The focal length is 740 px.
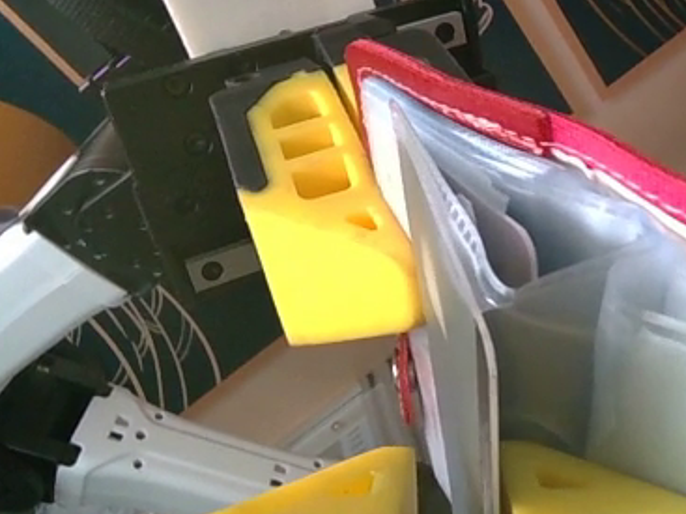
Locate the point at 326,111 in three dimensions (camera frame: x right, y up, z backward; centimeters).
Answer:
(-0.3, 3.1, -15.6)

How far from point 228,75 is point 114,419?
35.7 cm

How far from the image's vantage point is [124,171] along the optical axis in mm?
295

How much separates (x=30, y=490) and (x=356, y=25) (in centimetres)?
38.8

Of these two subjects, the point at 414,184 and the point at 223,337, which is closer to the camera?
the point at 414,184

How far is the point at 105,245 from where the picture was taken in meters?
0.32

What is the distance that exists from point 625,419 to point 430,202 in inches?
1.48

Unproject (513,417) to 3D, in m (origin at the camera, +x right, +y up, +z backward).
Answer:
(0.021, -0.019, -0.088)

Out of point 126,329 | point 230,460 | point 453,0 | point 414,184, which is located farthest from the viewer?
point 126,329

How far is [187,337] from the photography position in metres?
0.81

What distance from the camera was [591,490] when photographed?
75mm

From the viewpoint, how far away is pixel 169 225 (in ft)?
0.64

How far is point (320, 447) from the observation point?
837mm

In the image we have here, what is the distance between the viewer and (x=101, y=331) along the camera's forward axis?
31.04 inches

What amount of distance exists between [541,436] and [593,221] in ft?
0.09

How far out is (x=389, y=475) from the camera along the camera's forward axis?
0.08m

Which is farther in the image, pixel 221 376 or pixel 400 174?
pixel 221 376

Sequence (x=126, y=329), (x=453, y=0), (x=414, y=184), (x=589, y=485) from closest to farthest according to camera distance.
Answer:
(x=589, y=485) → (x=414, y=184) → (x=453, y=0) → (x=126, y=329)

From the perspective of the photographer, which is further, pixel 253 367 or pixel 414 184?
pixel 253 367

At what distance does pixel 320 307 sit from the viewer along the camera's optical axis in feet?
0.46

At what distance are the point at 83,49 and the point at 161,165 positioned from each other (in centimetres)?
9.6

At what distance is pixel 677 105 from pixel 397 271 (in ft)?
2.43

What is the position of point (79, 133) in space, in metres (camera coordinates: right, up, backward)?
(-0.233, 0.111, -0.686)
